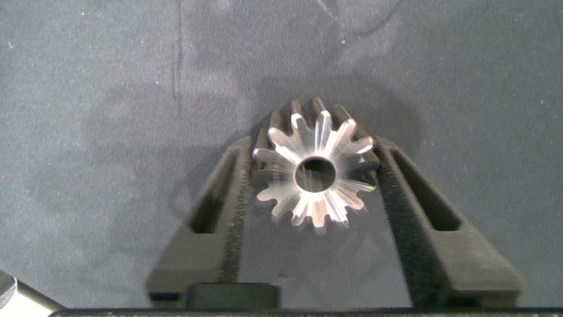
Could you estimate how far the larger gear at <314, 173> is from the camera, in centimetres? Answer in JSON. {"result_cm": 11.2}
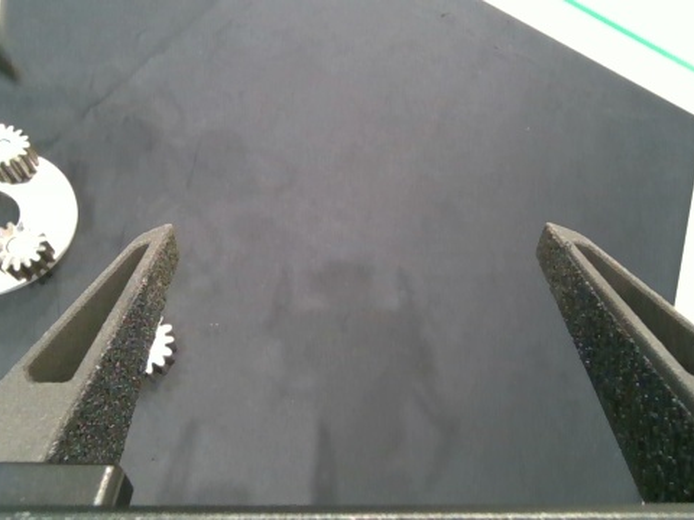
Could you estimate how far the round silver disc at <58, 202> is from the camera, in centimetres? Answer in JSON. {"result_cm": 39.3}
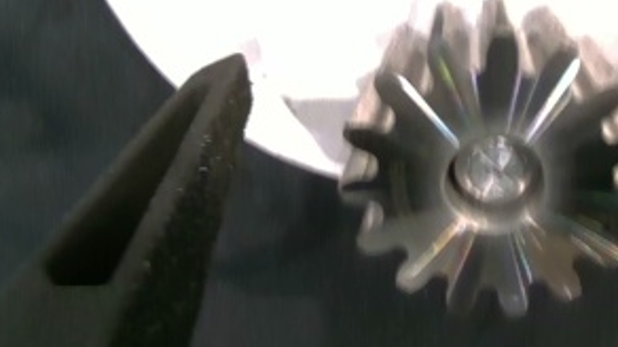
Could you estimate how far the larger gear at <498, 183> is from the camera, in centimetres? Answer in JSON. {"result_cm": 11.0}
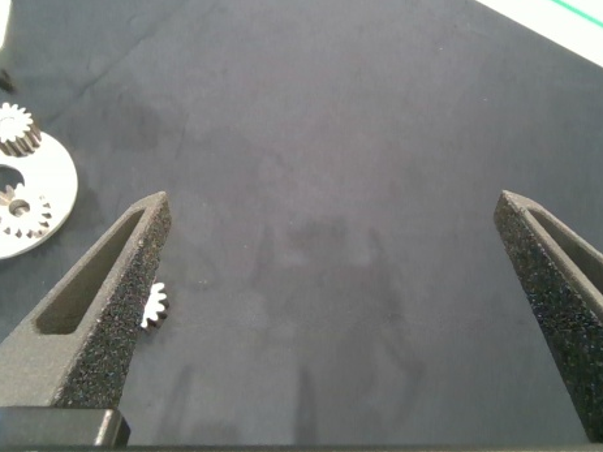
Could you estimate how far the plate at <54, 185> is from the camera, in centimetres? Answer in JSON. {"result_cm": 39.6}
